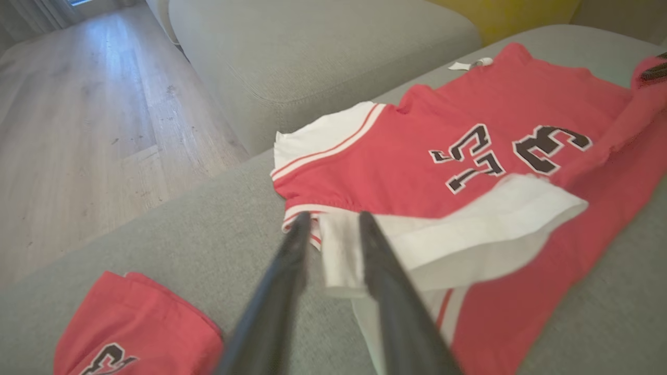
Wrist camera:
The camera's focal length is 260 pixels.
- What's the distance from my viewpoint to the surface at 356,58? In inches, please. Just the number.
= 18.1
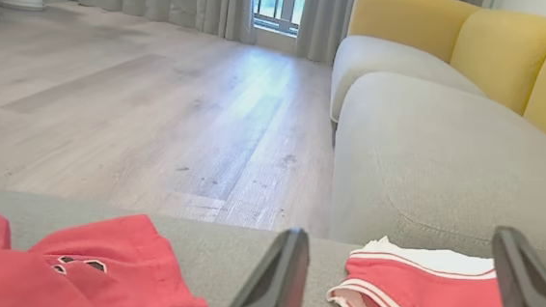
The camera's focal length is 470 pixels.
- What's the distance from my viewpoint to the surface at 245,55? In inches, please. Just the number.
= 127.1
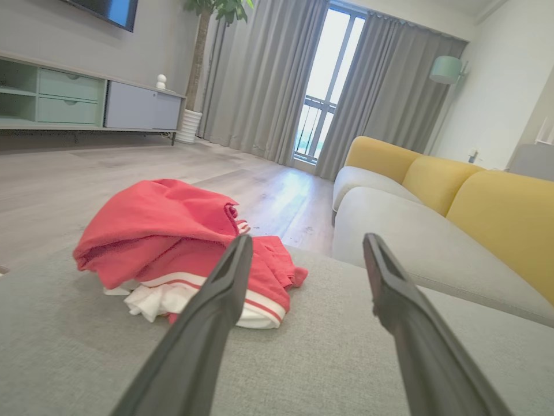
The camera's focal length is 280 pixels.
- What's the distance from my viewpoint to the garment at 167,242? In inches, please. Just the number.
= 10.1
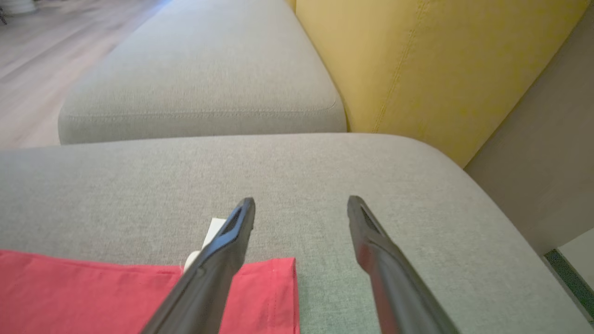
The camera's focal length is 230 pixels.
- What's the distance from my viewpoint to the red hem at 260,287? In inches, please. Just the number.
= 6.3
